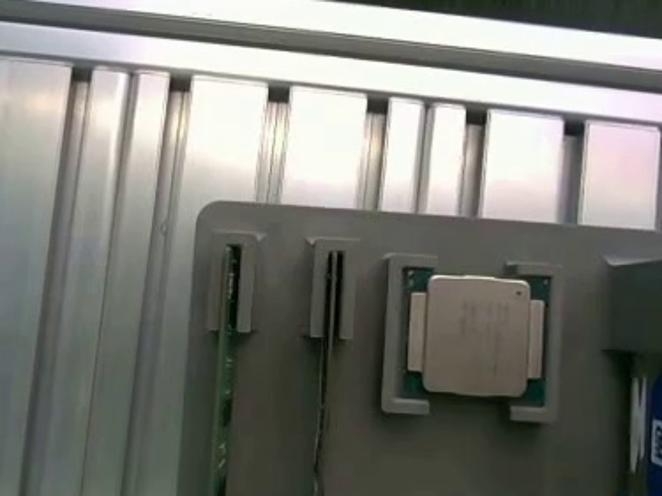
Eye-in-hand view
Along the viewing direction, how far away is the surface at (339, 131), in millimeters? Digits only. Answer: 281
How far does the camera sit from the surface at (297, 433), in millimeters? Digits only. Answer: 259
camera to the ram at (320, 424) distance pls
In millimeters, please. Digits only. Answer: 255
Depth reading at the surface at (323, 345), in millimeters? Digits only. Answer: 250
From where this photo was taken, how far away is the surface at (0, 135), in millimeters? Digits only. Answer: 267
